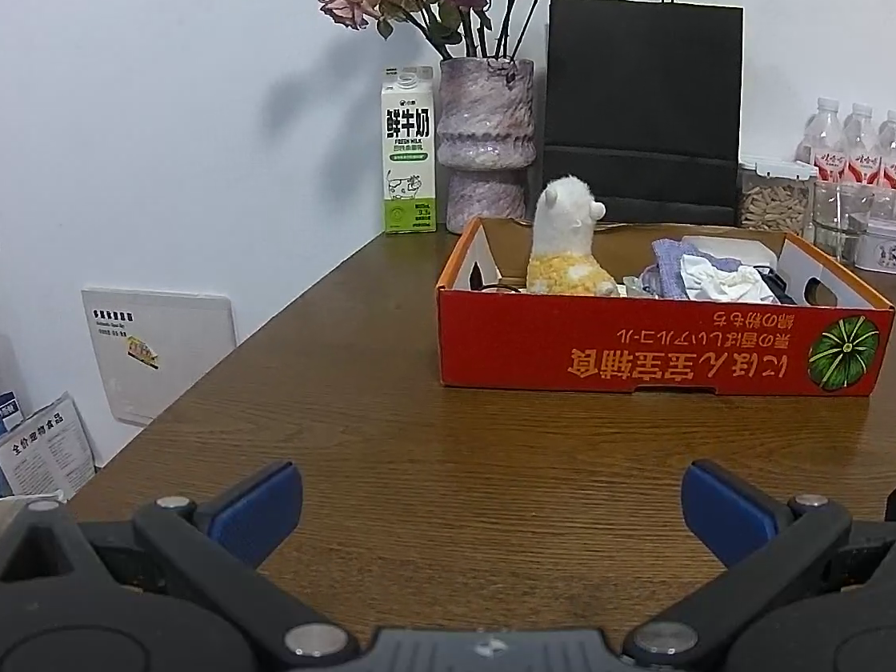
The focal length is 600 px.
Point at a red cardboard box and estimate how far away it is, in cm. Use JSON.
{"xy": [499, 340], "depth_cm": 39.4}
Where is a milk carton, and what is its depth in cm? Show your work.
Position in the image: (406, 87)
Edges: (383, 149), (434, 149)
Span in pixels = 434 - 383 = 51 px
Physical span ≈ 7.1 cm
Depth = focal length * physical span / span in pixels = 600 * 7.1 / 51 = 83.5 cm
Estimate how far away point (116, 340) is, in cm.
113.1
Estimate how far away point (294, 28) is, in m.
0.850
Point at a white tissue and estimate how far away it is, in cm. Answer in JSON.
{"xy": [704, 282], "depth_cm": 42.5}
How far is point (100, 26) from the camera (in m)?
0.885
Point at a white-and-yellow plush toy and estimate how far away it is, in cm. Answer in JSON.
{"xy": [562, 264], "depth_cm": 49.6}
